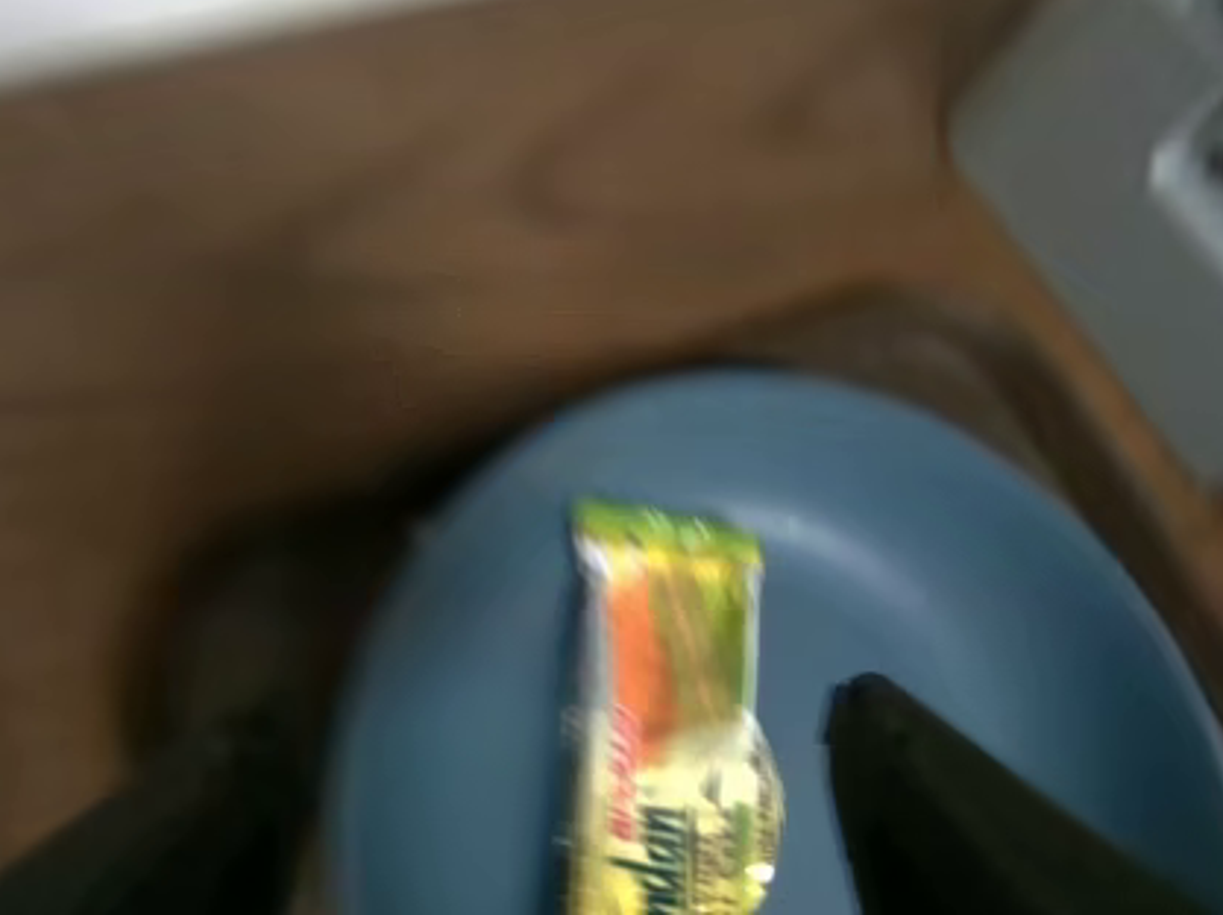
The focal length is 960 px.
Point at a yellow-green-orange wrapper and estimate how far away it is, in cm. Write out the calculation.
Location: (661, 711)
Endpoints: (580, 706), (756, 711)
Apparent size = sqrt((756 - 580)^2 + (711 - 706)^2) = 176 px
True size: about 4.7 cm
Depth = focal length * true size / apparent size = 960 * 4.7 / 176 = 25.6 cm
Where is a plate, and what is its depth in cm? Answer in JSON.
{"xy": [966, 590], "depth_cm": 26.4}
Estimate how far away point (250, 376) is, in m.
0.292
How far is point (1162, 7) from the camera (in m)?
0.286
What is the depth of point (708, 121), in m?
0.367
